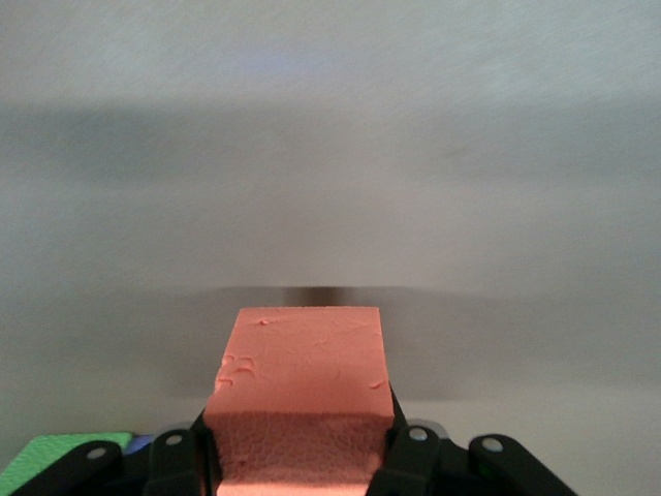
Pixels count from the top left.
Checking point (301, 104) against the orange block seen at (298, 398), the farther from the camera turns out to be point (301, 104).
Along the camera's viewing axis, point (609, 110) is 16.6 cm out.
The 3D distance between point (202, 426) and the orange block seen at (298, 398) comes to 3.1 cm.
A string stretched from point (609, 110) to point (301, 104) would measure 13.0 cm.
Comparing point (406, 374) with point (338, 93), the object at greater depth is point (406, 374).
